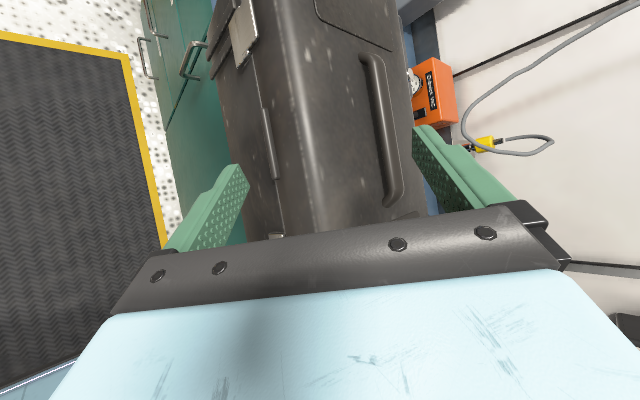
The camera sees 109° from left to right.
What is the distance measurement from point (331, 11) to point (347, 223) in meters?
0.20

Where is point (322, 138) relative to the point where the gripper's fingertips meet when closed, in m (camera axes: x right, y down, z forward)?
(0.000, -0.027, 0.051)

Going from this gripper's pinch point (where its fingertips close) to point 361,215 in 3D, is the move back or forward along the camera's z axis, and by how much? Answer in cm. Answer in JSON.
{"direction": "forward", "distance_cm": 7.7}

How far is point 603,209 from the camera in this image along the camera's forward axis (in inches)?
19.50

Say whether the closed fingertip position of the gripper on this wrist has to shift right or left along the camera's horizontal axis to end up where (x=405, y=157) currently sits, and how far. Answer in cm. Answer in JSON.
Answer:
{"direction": "right", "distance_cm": 10.6}

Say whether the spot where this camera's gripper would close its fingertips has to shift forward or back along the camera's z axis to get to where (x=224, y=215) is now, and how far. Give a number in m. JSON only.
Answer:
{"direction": "back", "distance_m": 0.025}

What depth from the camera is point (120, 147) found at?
3.087ft

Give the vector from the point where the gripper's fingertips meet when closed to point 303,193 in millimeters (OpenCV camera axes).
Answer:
(-17, 21, 51)

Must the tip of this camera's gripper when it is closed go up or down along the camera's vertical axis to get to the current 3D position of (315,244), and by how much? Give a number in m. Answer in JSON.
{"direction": "down", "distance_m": 0.039}

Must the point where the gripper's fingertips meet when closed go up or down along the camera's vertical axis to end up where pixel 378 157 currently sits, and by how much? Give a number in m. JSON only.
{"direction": "up", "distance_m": 0.020}

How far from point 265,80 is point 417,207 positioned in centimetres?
23.2

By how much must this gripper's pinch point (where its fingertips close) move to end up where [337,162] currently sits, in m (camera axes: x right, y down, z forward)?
(0.014, -0.008, 0.061)

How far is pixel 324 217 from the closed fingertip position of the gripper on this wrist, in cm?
6.3

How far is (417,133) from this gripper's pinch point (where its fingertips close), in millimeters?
58

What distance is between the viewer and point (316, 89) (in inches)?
7.91

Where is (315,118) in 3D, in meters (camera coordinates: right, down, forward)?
(-0.004, -0.070, 0.198)

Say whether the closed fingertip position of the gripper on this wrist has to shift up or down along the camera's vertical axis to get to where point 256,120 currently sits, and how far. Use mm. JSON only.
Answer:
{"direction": "up", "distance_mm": 57}

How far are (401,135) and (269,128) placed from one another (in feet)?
0.54

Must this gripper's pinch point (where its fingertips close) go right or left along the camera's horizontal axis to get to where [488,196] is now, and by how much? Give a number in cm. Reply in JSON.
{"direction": "right", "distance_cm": 5.7}

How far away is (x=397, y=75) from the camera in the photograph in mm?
292
